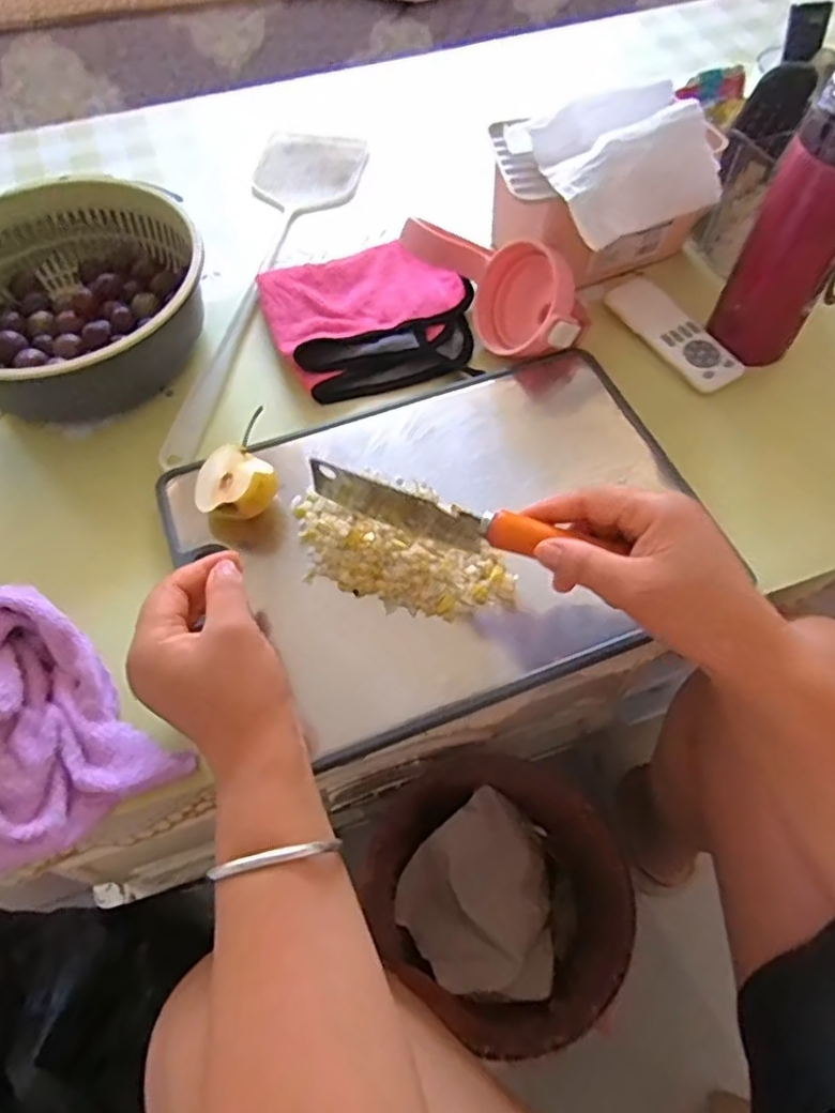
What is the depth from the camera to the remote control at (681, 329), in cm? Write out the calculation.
Opposite edges: (618, 284), (727, 385)
Physical size parallel to the image plane ≈ 12.3 cm
Size in pixels = sqrt((727 - 618)^2 + (385 - 284)^2) = 149 px
Focal length ≈ 670 px
Distance from the camera = focal length * physical size / size in pixels = 670 * 12.3 / 149 = 55.3 cm
